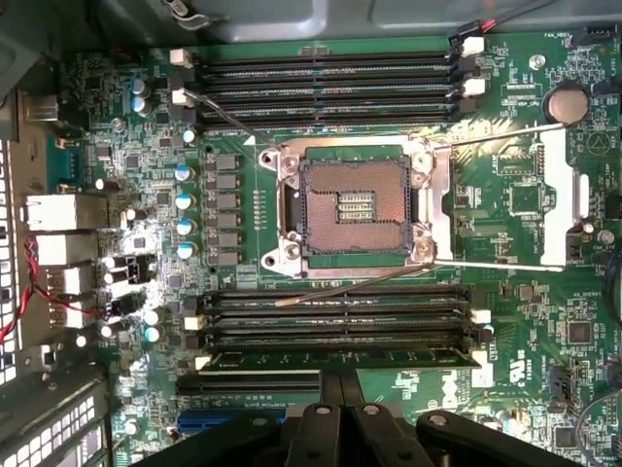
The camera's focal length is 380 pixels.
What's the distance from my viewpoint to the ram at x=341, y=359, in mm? 193mm or so.
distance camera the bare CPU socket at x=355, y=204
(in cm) I'd say 20.8cm.
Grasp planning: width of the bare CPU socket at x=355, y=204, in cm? I'd estimate 5.7cm.
